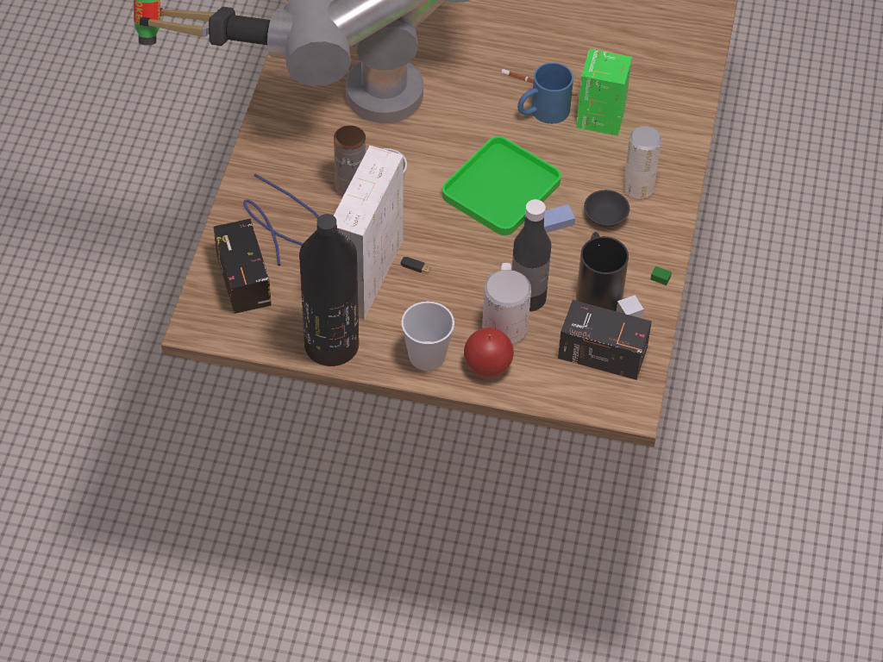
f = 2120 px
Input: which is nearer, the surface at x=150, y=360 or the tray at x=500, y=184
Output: the tray at x=500, y=184
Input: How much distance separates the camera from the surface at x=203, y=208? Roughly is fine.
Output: 15 feet
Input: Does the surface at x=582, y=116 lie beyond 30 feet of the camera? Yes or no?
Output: no
